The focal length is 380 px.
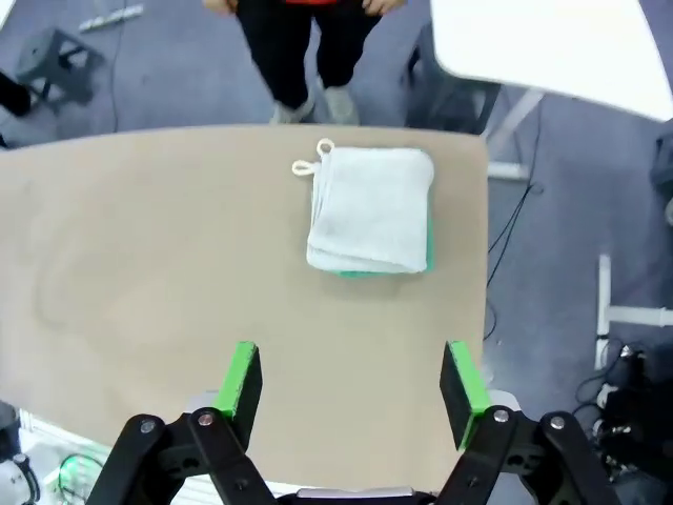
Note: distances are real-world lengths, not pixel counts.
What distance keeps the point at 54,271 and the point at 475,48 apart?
93.6 cm

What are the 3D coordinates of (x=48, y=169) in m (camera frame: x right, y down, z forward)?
(-0.628, -0.201, 0.635)

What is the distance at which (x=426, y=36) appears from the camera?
111.5 centimetres

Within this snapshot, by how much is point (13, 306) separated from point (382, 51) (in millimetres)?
1688

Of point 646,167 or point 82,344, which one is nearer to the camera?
point 82,344

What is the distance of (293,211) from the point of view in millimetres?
599

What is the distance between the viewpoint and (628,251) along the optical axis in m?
1.432

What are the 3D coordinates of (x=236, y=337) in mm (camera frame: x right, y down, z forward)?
(-165, 120, 588)

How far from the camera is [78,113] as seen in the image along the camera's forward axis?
63.86 inches

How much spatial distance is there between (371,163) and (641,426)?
1479 millimetres

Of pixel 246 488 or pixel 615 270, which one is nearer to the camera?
pixel 246 488

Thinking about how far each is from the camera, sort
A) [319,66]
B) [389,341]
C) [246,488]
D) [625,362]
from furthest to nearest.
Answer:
[625,362], [319,66], [389,341], [246,488]

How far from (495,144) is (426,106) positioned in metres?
0.316

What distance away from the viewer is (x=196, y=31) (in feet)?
5.276

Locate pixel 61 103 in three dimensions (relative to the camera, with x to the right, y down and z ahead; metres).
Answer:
(-1.604, -0.920, 1.638)

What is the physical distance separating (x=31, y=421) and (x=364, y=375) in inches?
37.30

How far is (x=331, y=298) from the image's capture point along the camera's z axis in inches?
23.05

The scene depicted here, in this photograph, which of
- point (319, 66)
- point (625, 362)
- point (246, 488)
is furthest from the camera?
point (625, 362)

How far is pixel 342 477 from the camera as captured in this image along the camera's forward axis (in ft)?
1.837

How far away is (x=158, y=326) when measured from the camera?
596mm

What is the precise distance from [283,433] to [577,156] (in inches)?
66.46

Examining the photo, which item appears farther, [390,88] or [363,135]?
[390,88]

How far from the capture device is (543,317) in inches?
56.43
